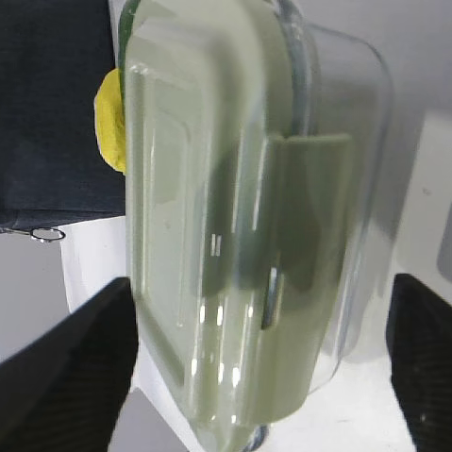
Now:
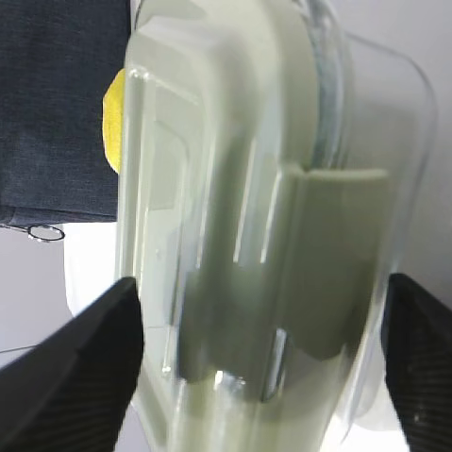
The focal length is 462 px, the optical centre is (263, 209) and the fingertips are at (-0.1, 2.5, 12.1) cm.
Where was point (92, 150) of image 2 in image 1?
[86, 152]
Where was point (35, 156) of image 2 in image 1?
[33, 160]
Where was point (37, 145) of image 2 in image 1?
[34, 151]
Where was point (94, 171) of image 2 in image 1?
[89, 170]
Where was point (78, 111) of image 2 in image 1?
[70, 116]
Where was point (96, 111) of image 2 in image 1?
[87, 115]
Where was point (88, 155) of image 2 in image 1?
[82, 156]
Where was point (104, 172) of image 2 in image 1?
[98, 171]
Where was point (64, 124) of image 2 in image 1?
[58, 129]
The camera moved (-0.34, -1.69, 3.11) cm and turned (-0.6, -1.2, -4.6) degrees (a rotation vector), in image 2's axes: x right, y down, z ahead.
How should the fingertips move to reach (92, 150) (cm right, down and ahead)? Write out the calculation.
Same point in image 1: (86, 152)
Lens distortion: small
With the camera's turn undone = (86, 152) rotated by (0.6, 1.2, 4.6) degrees = (102, 134)
Parallax in y = 134 - 150 = -16 px
Pixels from centre = 134 - 209 = -75 px
Depth = (focal length × move down - pixels from centre × move ahead) / parallax = (462 × (-1.69) - (-75) × 3.11) / (-16) = (-780.78 - (-233.25)) / (-16) = -547.53 / (-16) = 34.2 cm
Right of the camera ≈ -12.5 cm
Down from the camera ≈ -4.3 cm
Offset = (right, down, depth) - fingertips = (-12.5, -4.3, 34.2) - (-0.1, 2.5, 12.1) = (-12.4, -6.8, 22.1) cm
Is that point where the fingertips would close? no
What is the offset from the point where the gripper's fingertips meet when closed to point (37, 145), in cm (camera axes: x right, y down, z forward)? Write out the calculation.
Same point in image 1: (34, 151)
Lens distortion: small
With the camera's turn undone = (34, 151) rotated by (0.6, 1.2, 4.6) degrees = (51, 129)
Parallax in y = 129 - 145 = -16 px
Pixels from centre = 129 - 209 = -80 px
Depth = (focal length × move down - pixels from centre × move ahead) / parallax = (462 × (-1.69) - (-80) × 3.11) / (-16) = (-780.78 - (-248.8)) / (-16) = -531.98 / (-16) = 33.2 cm
Right of the camera ≈ -16.1 cm
Down from the camera ≈ -4.5 cm
Offset = (right, down, depth) - fingertips = (-16.1, -4.5, 33.2) - (-0.1, 2.5, 12.1) = (-16.0, -7.0, 21.1) cm
Is that point where the fingertips would close? no
